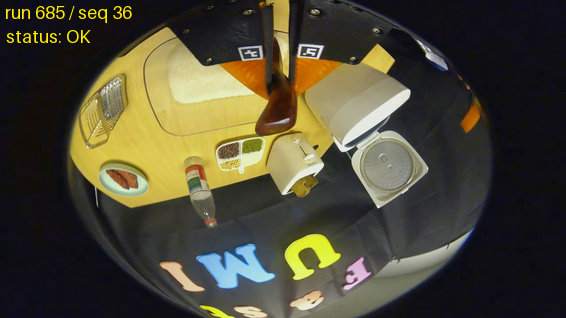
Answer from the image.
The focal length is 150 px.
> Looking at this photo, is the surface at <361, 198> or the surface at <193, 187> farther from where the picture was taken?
The surface at <361, 198>
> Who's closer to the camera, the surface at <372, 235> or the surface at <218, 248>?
The surface at <218, 248>
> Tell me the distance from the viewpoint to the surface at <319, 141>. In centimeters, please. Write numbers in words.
Seventy-one centimetres
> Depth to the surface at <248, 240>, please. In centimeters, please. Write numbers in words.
Fifty-nine centimetres
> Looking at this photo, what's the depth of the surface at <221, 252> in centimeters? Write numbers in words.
Fifty centimetres
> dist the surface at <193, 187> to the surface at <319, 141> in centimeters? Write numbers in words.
Sixty-one centimetres
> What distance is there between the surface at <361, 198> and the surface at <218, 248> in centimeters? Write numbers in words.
Ninety-five centimetres
